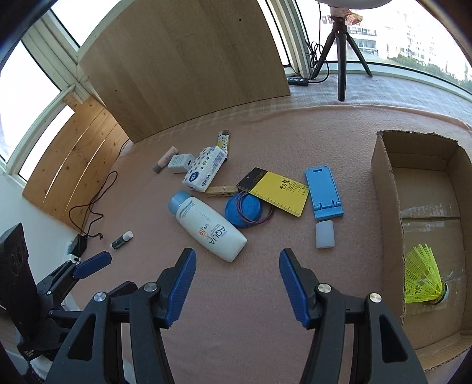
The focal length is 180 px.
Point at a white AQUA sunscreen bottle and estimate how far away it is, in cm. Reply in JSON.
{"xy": [202, 221], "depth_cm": 23.9}
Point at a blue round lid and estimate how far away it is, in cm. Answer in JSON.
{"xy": [180, 196], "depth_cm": 27.8}
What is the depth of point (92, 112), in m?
0.46
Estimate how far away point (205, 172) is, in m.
0.27
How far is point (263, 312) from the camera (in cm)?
18.0
